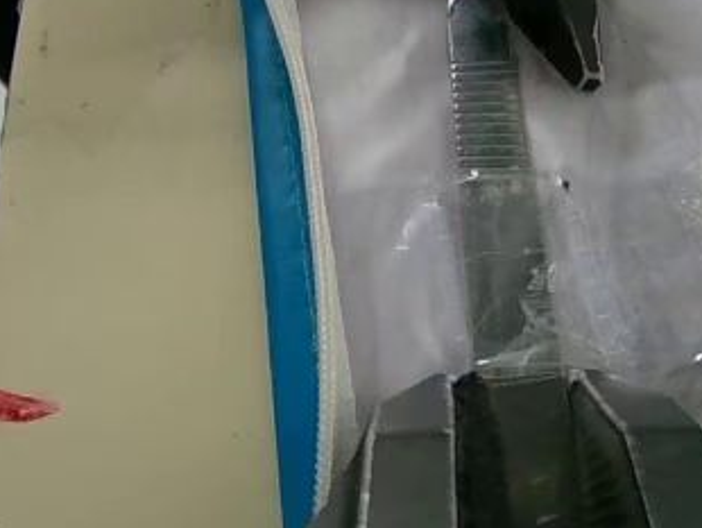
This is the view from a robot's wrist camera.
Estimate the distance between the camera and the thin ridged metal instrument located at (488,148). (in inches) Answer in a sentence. The z-distance from the camera to the thin ridged metal instrument located at (488,148) is 4.9 inches.
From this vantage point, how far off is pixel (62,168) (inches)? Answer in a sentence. In this image, the depth of pixel (62,168) is roughly 5.2 inches.
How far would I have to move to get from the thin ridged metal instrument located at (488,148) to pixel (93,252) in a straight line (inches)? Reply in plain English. Straight-line distance, the thin ridged metal instrument located at (488,148) to pixel (93,252): 2.2 inches.
